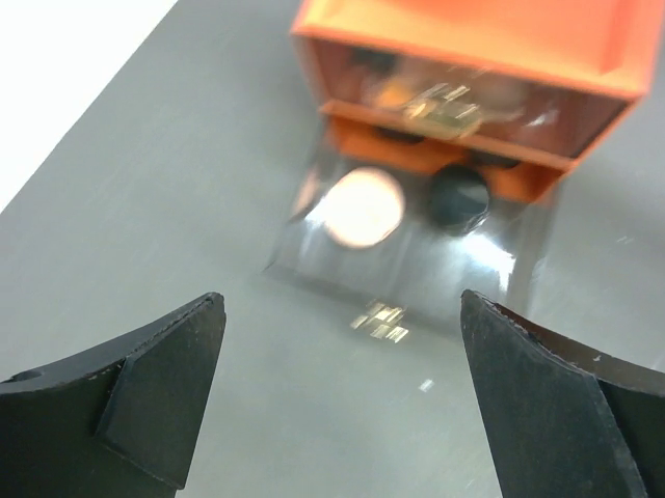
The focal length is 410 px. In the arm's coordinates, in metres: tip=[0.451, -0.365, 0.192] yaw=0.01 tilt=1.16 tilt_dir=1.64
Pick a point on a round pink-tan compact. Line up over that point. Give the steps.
Round pink-tan compact: at (361, 208)
Spot straight below the gripper: (372, 336)
Offset right in the picture ≈ -0.005 m
Offset up in the picture ≈ 0.095 m
Picture right, in the arm's axes = (cos(yaw), sin(yaw)) = (cos(0.01), sin(0.01)) = (1.000, 0.010)
Picture up, in the arm's axes = (-sin(yaw), cos(yaw)) = (-0.010, 1.000)
Move = offset right × picture right + offset up × picture up = -0.005 × (1.000, 0.010) + 0.095 × (-0.010, 1.000) = (-0.006, 0.095) m
New position = tip + move = (0.451, -0.365) + (-0.006, 0.095) = (0.445, -0.270) m
Distance to move = √((-0.006)² + 0.095²) = 0.095 m
Lined up to begin with (within 0.02 m)? 0.095 ≥ 0.02, so no
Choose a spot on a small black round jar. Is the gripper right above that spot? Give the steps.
Small black round jar: at (457, 198)
Spot straight below the gripper: (372, 336)
Offset right in the picture ≈ 0.066 m
Offset up in the picture ≈ 0.093 m
Picture right, in the arm's axes = (cos(yaw), sin(yaw)) = (cos(0.01), sin(0.01)) = (1.000, 0.010)
Picture up, in the arm's axes = (-sin(yaw), cos(yaw)) = (-0.010, 1.000)
Move = offset right × picture right + offset up × picture up = 0.066 × (1.000, 0.010) + 0.093 × (-0.010, 1.000) = (0.065, 0.094) m
New position = tip + move = (0.451, -0.365) + (0.065, 0.094) = (0.516, -0.271) m
Distance to move = √(0.065² + 0.094²) = 0.114 m
Lined up (within 0.02 m)? 0.114 ≥ 0.02, so no
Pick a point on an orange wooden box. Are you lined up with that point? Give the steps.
Orange wooden box: at (468, 43)
Spot straight below the gripper: (372, 336)
Offset right in the picture ≈ 0.059 m
Offset up in the picture ≈ 0.125 m
Picture right, in the arm's axes = (cos(yaw), sin(yaw)) = (cos(0.01), sin(0.01)) = (1.000, 0.010)
Picture up, in the arm's axes = (-sin(yaw), cos(yaw)) = (-0.010, 1.000)
Move = offset right × picture right + offset up × picture up = 0.059 × (1.000, 0.010) + 0.125 × (-0.010, 1.000) = (0.058, 0.126) m
New position = tip + move = (0.451, -0.365) + (0.058, 0.126) = (0.509, -0.239) m
Distance to move = √(0.058² + 0.126²) = 0.139 m
Lined up (within 0.02 m)? 0.139 ≥ 0.02, so no
